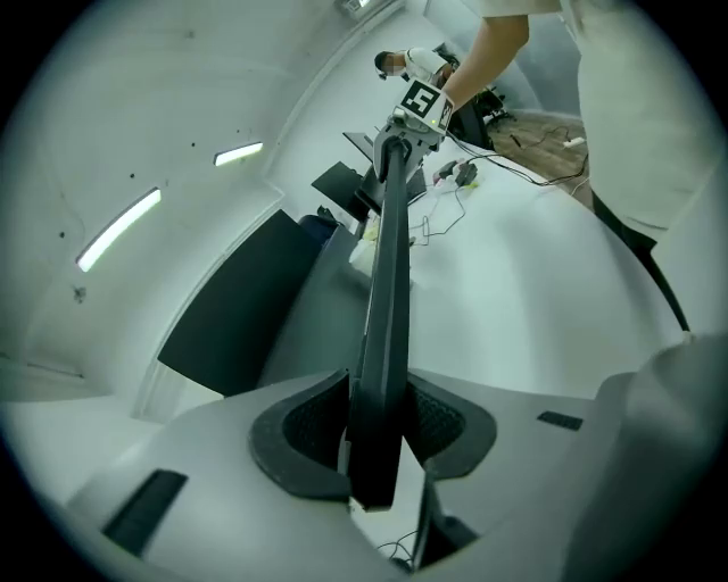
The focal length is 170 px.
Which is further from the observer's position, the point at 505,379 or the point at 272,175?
the point at 272,175

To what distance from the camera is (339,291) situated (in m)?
0.45

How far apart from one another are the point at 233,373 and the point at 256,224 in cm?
373.8

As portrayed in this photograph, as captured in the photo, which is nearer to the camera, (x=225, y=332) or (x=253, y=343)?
(x=225, y=332)

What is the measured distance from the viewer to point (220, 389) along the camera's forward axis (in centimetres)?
27.2

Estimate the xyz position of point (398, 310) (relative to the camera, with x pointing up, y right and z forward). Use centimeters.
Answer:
(-1.7, 2.2, 11.5)

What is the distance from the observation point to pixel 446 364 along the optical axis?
0.30 m

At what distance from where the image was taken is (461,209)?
511mm

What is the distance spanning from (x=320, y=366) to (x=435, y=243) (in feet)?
1.59

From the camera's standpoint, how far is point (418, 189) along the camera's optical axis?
0.84m

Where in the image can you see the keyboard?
(385, 294)

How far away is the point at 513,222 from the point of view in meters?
0.33

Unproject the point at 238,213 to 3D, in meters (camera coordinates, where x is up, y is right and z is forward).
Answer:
(1.523, -2.661, 2.944)

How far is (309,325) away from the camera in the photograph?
0.35 m

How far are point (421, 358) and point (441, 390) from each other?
306 millimetres

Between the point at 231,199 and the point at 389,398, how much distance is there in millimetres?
4471

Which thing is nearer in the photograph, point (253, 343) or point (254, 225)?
point (253, 343)

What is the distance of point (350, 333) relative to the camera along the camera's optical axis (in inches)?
16.50
